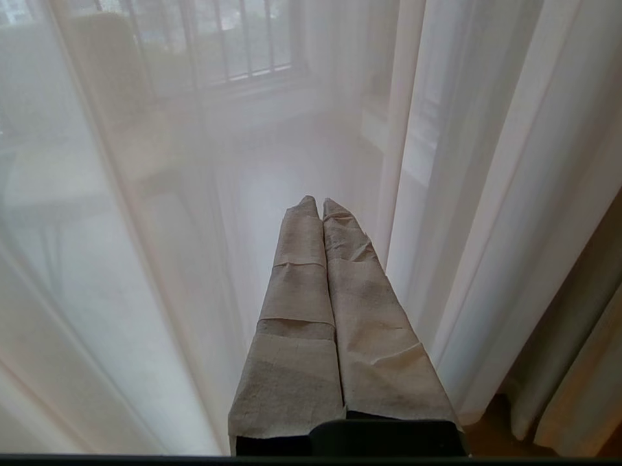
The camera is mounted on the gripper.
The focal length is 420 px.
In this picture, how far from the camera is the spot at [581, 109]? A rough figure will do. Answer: About 0.52 m
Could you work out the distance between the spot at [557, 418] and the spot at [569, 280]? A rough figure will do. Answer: About 0.41 m
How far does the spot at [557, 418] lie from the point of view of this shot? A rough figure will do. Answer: About 0.98 m
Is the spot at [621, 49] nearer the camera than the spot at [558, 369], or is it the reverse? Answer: The spot at [621, 49]
